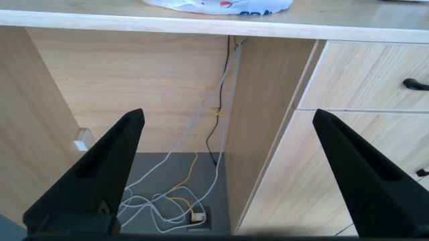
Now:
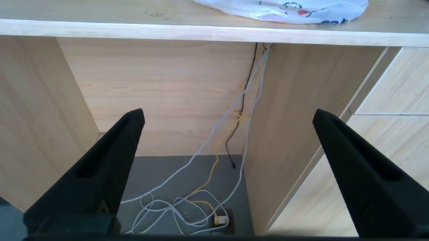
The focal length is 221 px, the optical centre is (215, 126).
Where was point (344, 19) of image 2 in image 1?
[268, 11]
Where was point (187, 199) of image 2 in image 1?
[166, 195]
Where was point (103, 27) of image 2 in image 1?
[15, 15]
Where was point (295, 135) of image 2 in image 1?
[258, 132]
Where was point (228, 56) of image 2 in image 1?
[201, 52]
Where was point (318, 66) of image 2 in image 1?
[273, 61]
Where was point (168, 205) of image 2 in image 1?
[146, 202]
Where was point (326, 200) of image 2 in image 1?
[290, 197]
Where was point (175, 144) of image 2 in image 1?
[157, 140]
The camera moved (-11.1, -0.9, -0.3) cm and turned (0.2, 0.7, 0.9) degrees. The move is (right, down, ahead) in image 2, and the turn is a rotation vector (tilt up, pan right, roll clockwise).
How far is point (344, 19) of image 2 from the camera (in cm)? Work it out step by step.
In image 1: (268, 11)
Lens distortion: small
Corrected for the turn = (268, 11) rotated by (-0.2, -0.7, -0.9) degrees = (263, 12)
Shift in x = 263 - 344 = -81 px
Pixels from centre = 263 - 215 = 48 px
Depth = (focal length × move right - pixels from centre × move ahead) / shift = (221 × (-11.1) - 48 × (-0.3)) / (-81) = (-2453.1 - (-14.4)) / (-81) = -2438.7 / (-81) = 30.1 cm
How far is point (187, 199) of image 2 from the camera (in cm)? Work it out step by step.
In image 1: (166, 195)
Lens distortion: small
Corrected for the turn = (166, 195) rotated by (-0.2, -0.7, -0.9) degrees = (164, 197)
Shift in x = 164 - 187 = -23 px
Pixels from centre = 164 - 215 = -51 px
Depth = (focal length × move right - pixels from centre × move ahead) / shift = (221 × (-11.1) - (-51) × (-0.3)) / (-23) = (-2453.1 - 15.3) / (-23) = -2468.4 / (-23) = 107.3 cm
